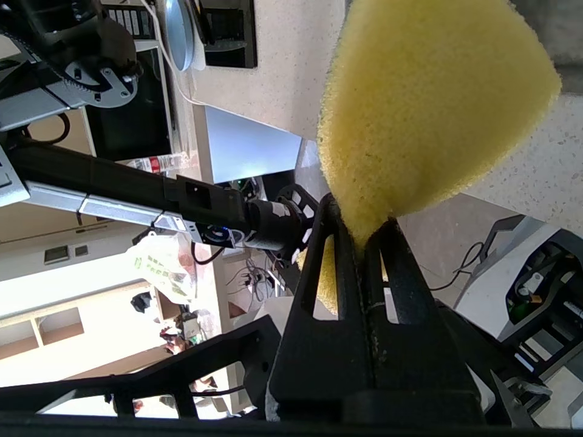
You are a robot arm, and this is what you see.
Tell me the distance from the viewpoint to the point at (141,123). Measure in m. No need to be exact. Looks like 1.4 meters.
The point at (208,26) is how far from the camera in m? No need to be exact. I'd say 1.0 meters.
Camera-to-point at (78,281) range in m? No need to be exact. It's 3.2 meters away.
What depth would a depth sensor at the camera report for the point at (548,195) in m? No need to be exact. Somewhere near 0.3 meters.
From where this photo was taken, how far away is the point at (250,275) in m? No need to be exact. I'd say 3.8 meters.
